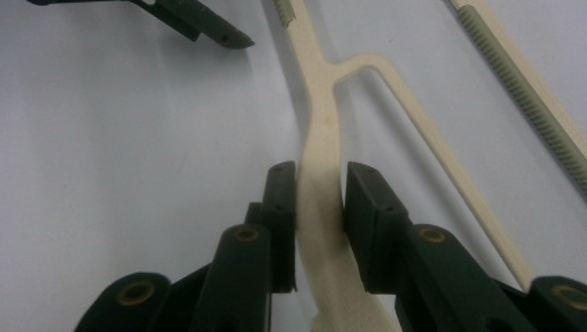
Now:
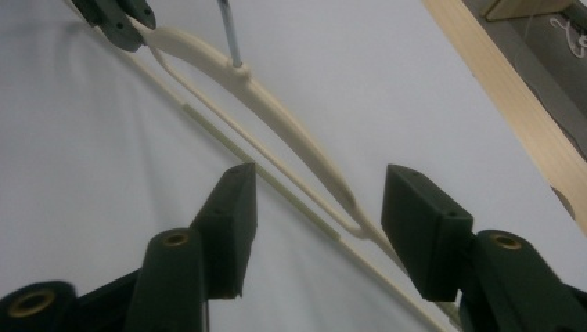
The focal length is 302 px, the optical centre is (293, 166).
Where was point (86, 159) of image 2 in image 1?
[126, 117]
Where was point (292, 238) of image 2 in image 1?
hidden
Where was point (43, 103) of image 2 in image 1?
[60, 20]
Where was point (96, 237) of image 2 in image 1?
[148, 242]
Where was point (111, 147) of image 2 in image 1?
[159, 96]
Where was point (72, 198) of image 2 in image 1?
[113, 179]
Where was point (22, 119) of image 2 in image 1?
[37, 50]
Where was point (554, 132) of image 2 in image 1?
out of view
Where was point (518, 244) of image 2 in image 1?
on the gripper
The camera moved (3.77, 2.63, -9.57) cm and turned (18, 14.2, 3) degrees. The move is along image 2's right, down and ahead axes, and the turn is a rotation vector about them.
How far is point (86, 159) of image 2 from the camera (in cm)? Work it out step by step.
In image 1: (126, 117)
Lens distortion: small
With the camera's turn undone = (126, 117) rotated by (-18, -14.2, -3) degrees = (9, 226)
Disparity in x = 9 − 86 = -77 px
Pixels from centre = 9 − 293 = -284 px
Depth = (focal length × move right − pixels from centre × move ahead) / disparity = (302 × 3.77 − (-284) × (-9.57)) / (-77) = (1138.54 − 2717.88) / (-77) = -1579.34 / (-77) = 20.5 cm
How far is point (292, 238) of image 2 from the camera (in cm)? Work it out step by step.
In image 1: hidden, so can't triangulate
Depth by eye ≈ 20.9 cm
